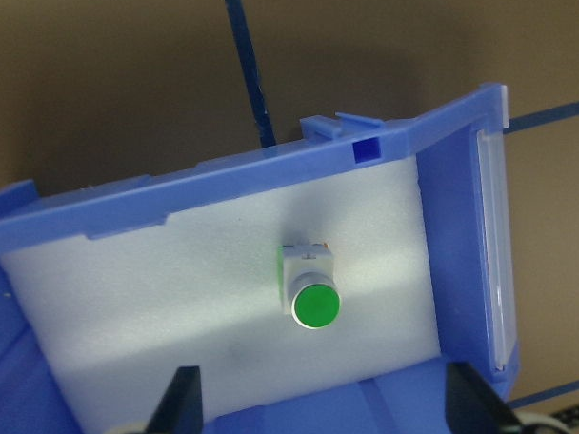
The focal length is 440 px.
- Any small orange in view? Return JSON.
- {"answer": false}
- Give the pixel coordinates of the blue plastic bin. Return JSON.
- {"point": [458, 233]}
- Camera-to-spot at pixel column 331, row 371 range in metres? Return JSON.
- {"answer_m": 0.348}
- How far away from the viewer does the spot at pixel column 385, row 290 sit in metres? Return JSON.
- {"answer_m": 0.334}
